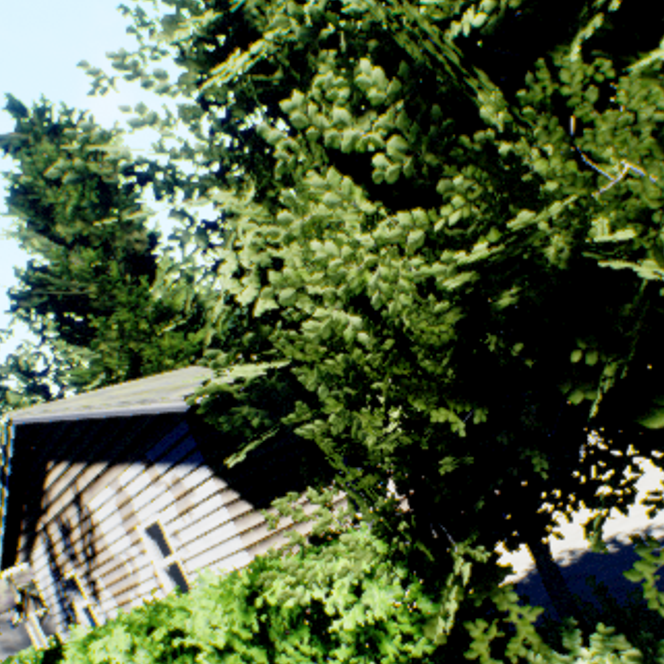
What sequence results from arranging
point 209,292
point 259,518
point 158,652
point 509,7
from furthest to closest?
point 259,518, point 158,652, point 209,292, point 509,7

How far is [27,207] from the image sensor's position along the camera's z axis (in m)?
25.2

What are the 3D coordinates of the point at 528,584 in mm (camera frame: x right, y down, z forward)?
(3040, 3906, 9558)

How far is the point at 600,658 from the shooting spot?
3.78 m

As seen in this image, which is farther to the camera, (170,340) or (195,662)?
(170,340)

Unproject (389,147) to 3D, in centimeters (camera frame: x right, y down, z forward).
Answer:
(24, -71, 276)

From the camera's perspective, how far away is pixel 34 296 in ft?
81.0

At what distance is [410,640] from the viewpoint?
4.97 metres

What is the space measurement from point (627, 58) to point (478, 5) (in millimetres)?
647

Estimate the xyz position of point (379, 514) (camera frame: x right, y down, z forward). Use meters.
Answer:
(0.26, 1.00, 3.49)

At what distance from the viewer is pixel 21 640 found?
257 feet

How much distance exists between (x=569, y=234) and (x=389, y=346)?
5.65 feet

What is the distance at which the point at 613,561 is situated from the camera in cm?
864

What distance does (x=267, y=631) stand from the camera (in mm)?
6142

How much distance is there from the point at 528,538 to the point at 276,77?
11.5 feet

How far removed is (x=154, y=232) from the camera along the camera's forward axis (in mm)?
26317

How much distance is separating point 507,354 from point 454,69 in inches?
61.7

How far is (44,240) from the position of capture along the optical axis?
81.1 ft

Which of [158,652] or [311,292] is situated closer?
[311,292]

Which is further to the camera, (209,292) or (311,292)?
(209,292)

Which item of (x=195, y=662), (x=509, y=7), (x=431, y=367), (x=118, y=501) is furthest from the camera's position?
(x=118, y=501)

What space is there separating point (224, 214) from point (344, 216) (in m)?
1.40

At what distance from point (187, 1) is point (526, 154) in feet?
9.16
